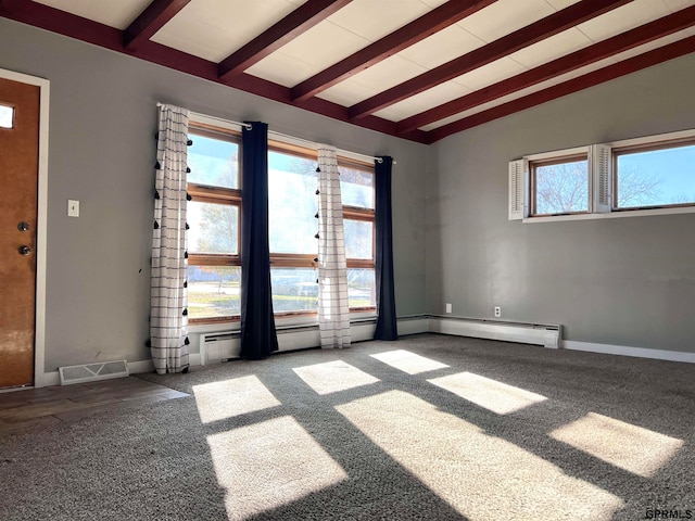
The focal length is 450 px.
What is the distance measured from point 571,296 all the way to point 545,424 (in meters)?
2.96

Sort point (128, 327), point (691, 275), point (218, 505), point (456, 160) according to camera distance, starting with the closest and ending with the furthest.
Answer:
point (218, 505) → point (128, 327) → point (691, 275) → point (456, 160)

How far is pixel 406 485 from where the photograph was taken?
1762mm

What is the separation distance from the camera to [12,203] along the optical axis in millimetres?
3129

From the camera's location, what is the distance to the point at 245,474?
1845 millimetres

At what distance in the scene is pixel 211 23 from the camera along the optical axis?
3.55 metres

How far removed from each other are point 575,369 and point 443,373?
3.96ft

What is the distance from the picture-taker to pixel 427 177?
640 centimetres

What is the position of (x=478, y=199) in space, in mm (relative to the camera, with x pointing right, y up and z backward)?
(1690, 793, -5855)

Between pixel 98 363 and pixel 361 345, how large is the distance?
2.63 meters

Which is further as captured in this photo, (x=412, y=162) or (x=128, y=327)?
(x=412, y=162)

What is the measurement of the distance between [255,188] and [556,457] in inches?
130

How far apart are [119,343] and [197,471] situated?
2093mm

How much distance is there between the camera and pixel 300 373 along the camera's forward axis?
3.67 m

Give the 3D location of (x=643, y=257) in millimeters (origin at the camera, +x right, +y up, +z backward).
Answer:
(2986, 27, -4574)

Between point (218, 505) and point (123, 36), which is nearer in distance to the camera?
point (218, 505)

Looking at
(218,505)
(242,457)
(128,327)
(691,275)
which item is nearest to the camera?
(218,505)

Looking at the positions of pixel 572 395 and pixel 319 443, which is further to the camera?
pixel 572 395

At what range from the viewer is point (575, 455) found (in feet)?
6.79

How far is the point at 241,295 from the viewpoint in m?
4.28

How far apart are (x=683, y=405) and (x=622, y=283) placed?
208cm

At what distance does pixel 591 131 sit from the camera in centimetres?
493

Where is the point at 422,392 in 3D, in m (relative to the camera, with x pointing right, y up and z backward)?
(0.52, -0.92, -3.15)
